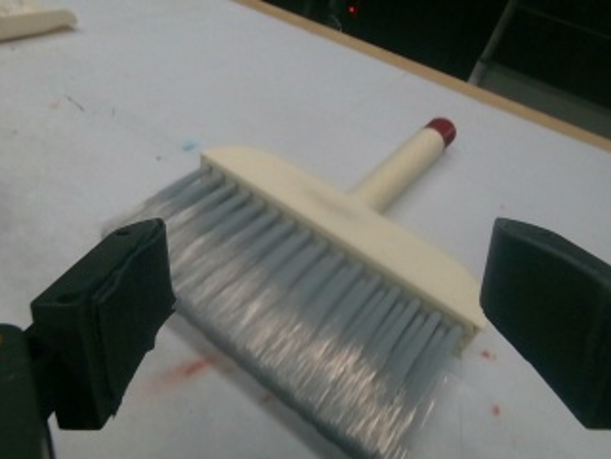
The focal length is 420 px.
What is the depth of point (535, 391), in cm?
17.8
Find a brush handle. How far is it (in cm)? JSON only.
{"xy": [417, 155], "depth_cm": 26.7}
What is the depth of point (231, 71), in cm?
35.5
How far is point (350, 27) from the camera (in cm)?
195.3
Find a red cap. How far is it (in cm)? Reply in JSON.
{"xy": [442, 125], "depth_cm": 29.6}
